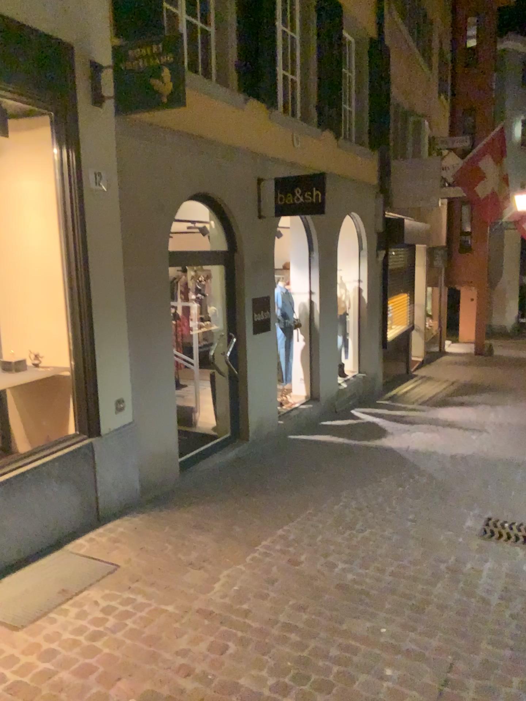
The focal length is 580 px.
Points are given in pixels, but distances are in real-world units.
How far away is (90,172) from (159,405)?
1927 millimetres

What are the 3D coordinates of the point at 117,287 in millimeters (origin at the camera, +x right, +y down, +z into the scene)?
(-1089, -418, 4398)

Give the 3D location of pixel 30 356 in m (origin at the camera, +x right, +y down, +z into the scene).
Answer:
(-1.71, 0.10, 4.29)

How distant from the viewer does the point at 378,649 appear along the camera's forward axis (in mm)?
2766

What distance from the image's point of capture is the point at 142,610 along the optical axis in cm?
305

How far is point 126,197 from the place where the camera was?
14.8 ft

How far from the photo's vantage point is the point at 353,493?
4926mm

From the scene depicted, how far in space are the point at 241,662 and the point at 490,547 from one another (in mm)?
2137

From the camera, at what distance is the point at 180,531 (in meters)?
4.09

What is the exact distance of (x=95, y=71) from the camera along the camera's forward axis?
13.3ft

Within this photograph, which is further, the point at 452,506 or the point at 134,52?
the point at 452,506

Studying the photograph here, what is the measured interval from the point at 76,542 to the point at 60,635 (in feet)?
3.65

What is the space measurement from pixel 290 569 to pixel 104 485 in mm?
1591

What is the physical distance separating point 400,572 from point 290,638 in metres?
1.02

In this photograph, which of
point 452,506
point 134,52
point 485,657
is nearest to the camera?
point 485,657

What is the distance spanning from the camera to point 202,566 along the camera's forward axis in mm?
3564

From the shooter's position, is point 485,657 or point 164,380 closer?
point 485,657

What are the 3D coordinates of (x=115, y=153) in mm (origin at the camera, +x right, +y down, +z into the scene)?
(-1093, -1412, 4332)

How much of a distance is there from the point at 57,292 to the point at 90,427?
3.30 feet

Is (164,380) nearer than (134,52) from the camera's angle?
No

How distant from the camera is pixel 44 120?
3.94 meters

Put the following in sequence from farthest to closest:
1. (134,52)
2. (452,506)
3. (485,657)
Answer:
(452,506), (134,52), (485,657)

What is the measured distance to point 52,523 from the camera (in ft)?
12.8
